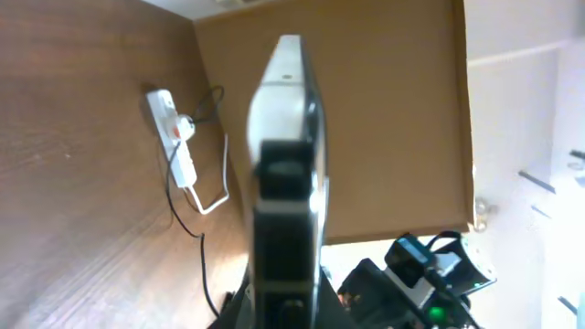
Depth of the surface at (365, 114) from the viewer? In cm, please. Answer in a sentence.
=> Along the camera's viewing axis, the surface at (365, 114) is 94.3 centimeters out.
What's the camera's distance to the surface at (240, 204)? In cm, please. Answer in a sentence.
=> The photo places the surface at (240, 204) at a depth of 106.1 centimeters.
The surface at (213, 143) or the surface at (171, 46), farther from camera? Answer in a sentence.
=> Of the surface at (213, 143) and the surface at (171, 46), the camera is farther from the surface at (213, 143).
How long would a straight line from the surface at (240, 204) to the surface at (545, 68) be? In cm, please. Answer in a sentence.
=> The surface at (240, 204) and the surface at (545, 68) sit about 284.8 centimeters from each other.
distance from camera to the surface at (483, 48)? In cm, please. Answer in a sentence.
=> From where the picture was taken, the surface at (483, 48) is about 234.6 centimeters away.
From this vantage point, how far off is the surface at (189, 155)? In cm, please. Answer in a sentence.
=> Looking through the camera, the surface at (189, 155) is about 72.5 centimeters away.
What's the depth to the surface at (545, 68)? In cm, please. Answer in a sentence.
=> The photo places the surface at (545, 68) at a depth of 245.6 centimeters.
